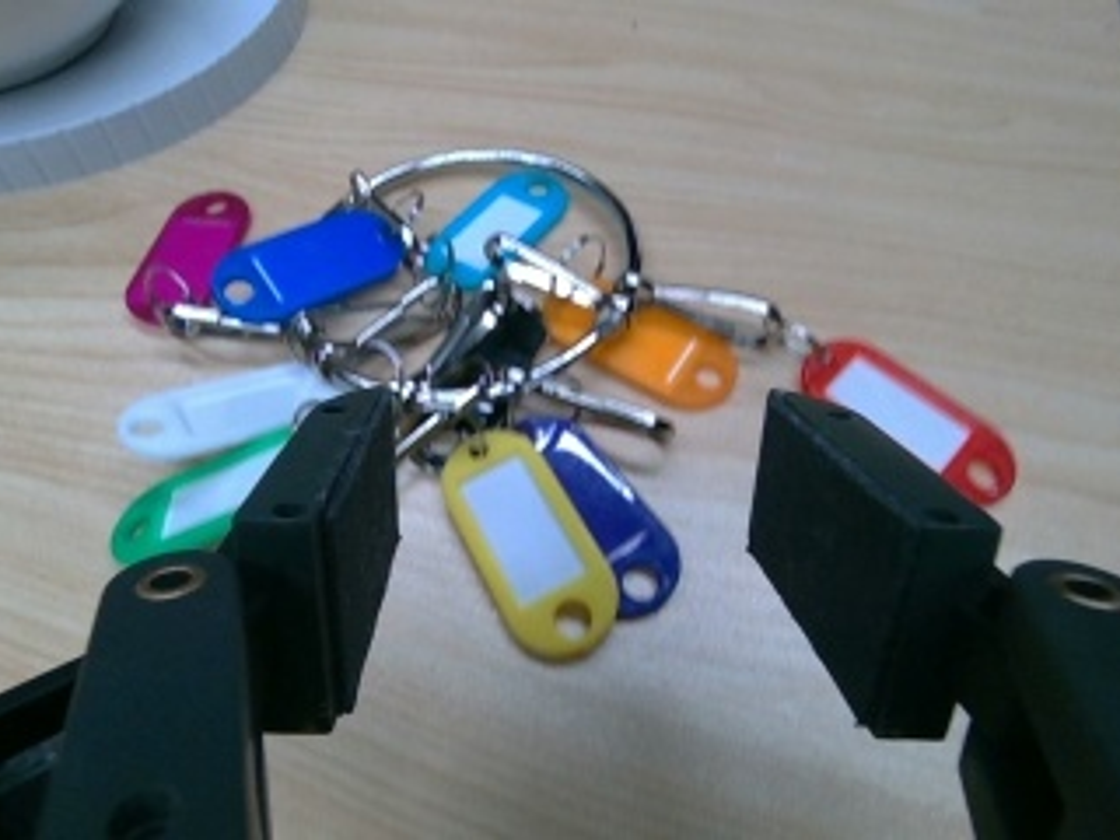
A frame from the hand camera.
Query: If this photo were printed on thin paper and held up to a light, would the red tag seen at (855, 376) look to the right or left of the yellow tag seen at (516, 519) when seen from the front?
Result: Right.
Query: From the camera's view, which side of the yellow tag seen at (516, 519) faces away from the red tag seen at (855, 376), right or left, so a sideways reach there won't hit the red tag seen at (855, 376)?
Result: Left.
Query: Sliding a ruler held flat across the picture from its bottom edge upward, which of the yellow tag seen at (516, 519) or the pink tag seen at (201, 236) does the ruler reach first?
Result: The yellow tag.
